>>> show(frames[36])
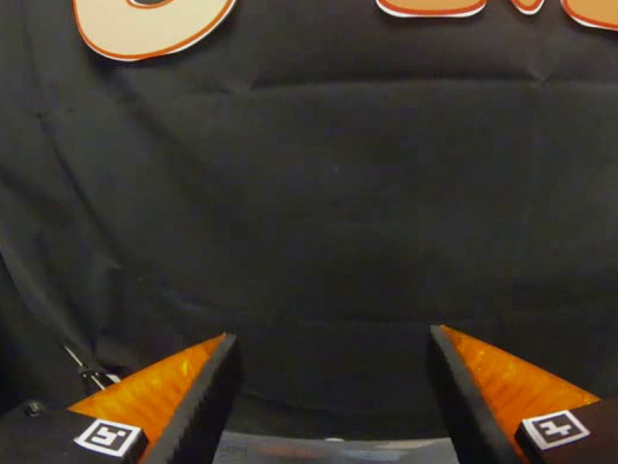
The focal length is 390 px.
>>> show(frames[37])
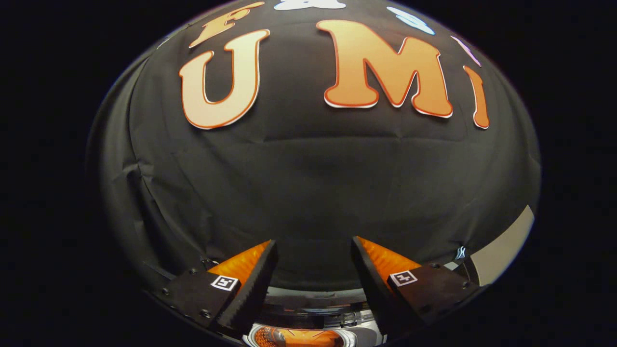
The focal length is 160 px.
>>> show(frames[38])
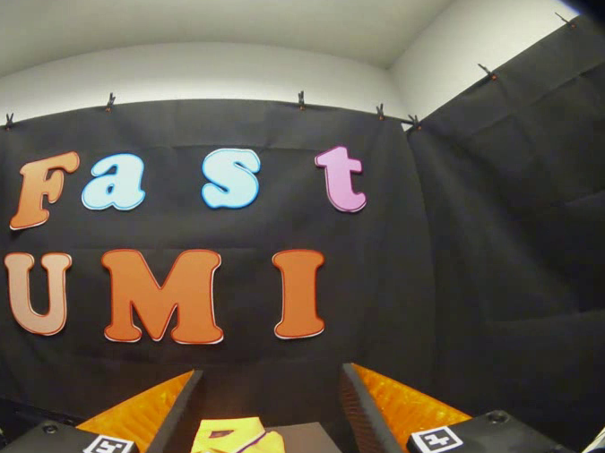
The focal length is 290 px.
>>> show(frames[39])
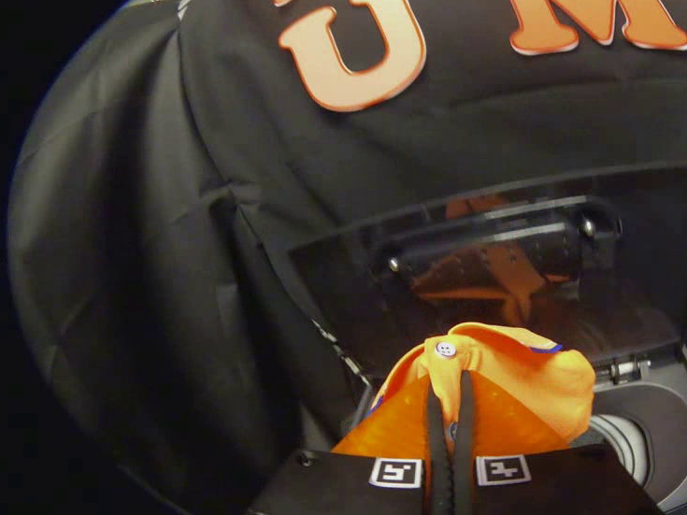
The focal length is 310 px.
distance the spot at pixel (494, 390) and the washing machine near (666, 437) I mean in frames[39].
Approx. 0.259 metres.
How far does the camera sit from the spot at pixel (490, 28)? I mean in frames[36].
Approx. 0.332 metres.
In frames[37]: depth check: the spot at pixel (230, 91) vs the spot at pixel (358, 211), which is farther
The spot at pixel (358, 211).
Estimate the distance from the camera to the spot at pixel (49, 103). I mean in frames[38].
Approx. 0.947 metres.
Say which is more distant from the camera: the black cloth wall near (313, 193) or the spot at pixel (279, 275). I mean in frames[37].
The spot at pixel (279, 275).
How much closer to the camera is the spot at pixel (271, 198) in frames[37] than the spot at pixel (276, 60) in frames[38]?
1.025 metres.
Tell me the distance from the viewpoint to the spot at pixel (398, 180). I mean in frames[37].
Approx. 0.404 metres.
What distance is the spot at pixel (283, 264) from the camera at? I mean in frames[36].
Approx. 0.567 metres.
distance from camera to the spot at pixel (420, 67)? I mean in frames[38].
Approx. 1.580 metres.
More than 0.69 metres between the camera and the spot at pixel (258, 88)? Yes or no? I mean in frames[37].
No.
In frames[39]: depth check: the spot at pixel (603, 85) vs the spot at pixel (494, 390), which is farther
The spot at pixel (603, 85).
